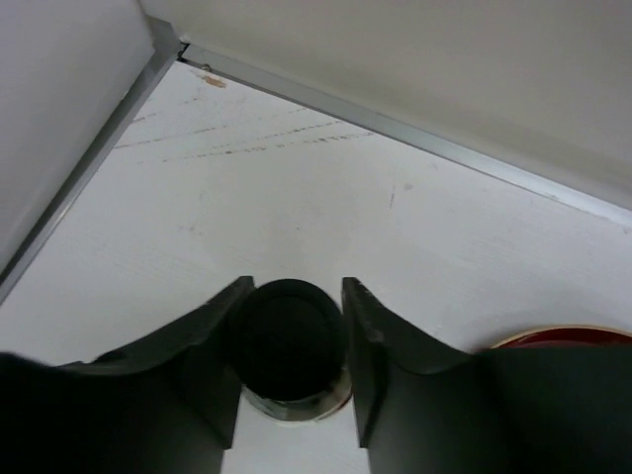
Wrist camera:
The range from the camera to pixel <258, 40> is 42.1 cm.
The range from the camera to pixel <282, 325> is 10.7 cm.
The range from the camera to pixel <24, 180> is 40.0 cm.
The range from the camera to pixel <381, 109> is 43.7 cm.
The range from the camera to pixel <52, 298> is 35.2 cm.
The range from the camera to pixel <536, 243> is 37.3 cm.
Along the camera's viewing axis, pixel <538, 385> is 3.2 cm out.
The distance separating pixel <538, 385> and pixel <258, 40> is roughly 45.8 cm.
